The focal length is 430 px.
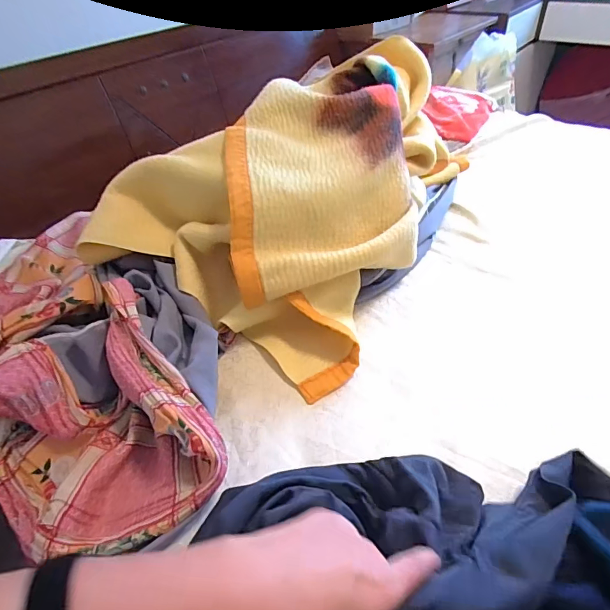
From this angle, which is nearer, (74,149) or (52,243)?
(52,243)

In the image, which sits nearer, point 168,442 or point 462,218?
point 168,442

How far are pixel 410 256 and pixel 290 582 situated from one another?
1.818 ft

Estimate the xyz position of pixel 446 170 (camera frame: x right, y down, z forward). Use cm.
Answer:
(32.6, -31.0, 100.1)

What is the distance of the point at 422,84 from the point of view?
860 millimetres

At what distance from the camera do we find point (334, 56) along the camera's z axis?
1560mm

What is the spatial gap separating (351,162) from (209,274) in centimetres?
29.0

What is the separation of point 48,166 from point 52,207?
0.341 ft

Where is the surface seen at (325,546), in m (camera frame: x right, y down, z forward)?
(0.013, 0.156, 0.281)

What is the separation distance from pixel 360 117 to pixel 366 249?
250mm

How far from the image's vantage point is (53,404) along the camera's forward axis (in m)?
0.52

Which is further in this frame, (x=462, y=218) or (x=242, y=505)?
(x=462, y=218)

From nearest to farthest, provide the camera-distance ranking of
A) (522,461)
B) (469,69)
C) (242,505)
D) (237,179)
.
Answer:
(242,505) < (522,461) < (237,179) < (469,69)

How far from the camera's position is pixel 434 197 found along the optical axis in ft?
3.09

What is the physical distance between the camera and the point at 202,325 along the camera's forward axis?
58.3 centimetres

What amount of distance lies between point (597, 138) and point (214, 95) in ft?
3.33

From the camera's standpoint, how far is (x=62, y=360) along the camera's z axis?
56.3 cm

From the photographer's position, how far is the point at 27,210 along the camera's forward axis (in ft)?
3.61

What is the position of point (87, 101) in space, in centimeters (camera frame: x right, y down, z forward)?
(-57.4, -53.8, 114.6)

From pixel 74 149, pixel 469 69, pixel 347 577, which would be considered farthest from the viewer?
pixel 469 69

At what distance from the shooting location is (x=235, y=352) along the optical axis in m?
0.66

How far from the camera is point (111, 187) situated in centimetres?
70.0

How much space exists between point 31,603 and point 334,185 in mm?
585
